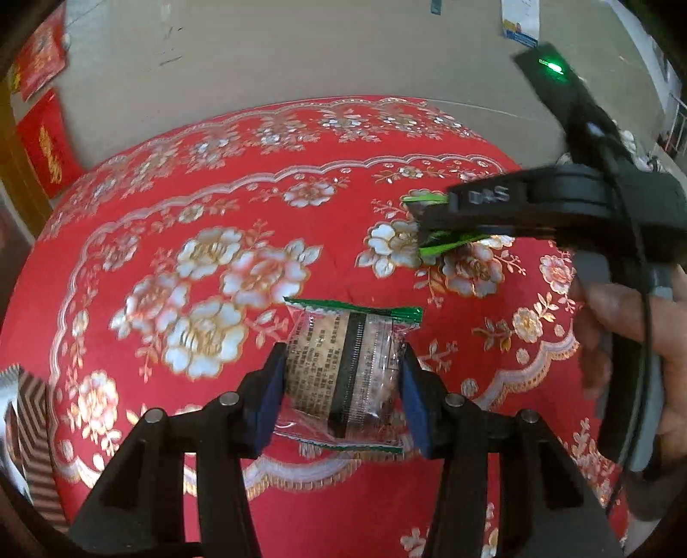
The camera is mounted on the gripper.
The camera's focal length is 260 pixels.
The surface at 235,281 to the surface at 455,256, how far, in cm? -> 17.0 cm
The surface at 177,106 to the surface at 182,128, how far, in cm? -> 5.5 cm
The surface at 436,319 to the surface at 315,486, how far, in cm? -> 12.5 cm
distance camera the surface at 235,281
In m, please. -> 0.178 m
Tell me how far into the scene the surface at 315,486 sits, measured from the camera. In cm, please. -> 10.5 cm
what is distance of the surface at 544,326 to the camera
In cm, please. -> 15.9 cm
